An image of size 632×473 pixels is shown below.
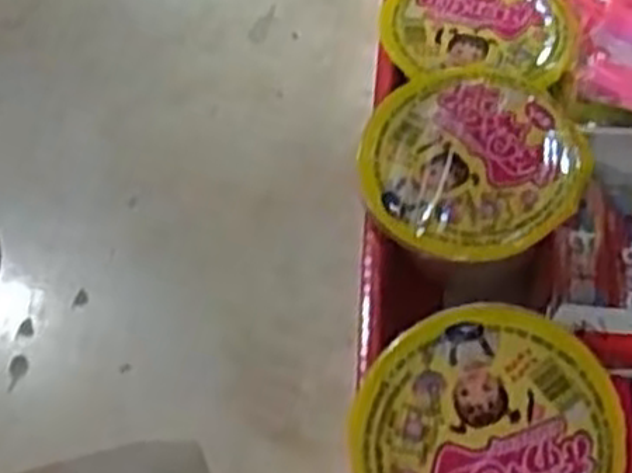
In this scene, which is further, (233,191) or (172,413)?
(233,191)

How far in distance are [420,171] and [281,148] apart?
18.5cm

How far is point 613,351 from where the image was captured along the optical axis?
15.03 inches

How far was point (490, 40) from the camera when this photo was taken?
19.18 inches

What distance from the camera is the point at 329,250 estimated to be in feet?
1.828

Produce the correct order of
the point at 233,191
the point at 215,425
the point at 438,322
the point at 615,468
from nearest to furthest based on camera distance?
the point at 615,468
the point at 438,322
the point at 215,425
the point at 233,191

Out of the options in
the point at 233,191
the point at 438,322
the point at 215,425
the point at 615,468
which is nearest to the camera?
the point at 615,468

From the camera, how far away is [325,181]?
1.905ft

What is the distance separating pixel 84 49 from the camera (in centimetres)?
65.1

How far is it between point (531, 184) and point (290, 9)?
0.307 m

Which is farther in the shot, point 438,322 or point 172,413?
point 172,413

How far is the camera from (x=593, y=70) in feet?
1.465

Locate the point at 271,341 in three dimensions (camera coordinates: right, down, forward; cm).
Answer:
(-2.0, 5.1, 52.2)

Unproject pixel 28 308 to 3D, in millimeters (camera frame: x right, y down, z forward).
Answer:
(-139, 34, 538)

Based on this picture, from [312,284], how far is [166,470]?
131mm

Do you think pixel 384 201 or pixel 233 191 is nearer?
pixel 384 201

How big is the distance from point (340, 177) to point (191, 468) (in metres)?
0.194

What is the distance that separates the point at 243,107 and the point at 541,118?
0.751 feet

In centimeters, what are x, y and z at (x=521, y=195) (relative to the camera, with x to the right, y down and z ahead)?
(8.4, -1.6, 41.4)

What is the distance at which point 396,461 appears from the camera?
1.194 feet

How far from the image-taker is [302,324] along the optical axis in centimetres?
52.7

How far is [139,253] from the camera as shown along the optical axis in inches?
22.08

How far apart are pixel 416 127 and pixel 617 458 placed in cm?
16.0
